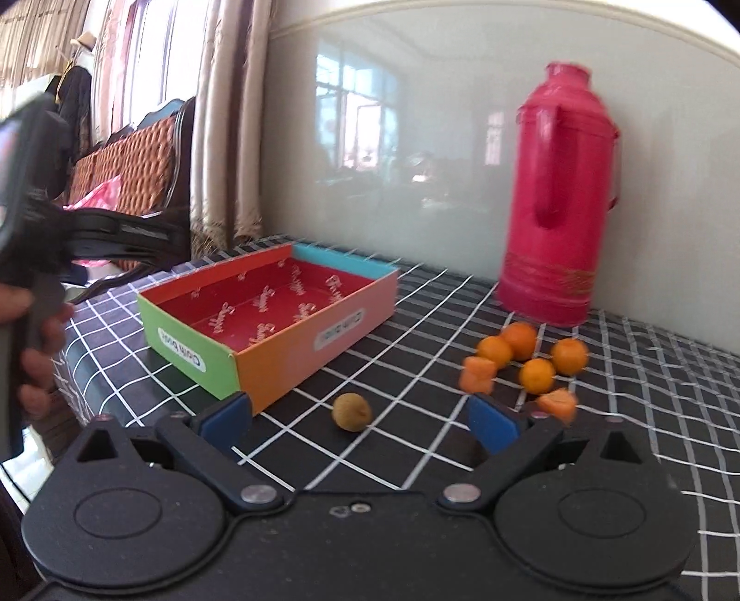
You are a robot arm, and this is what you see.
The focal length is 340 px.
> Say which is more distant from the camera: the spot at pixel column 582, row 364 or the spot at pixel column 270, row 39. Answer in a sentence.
That would be the spot at pixel column 270, row 39.
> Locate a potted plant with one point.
I can't see the potted plant here.
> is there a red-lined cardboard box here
Yes.
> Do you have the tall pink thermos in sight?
Yes.
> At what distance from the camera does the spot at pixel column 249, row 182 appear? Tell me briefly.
70cm.
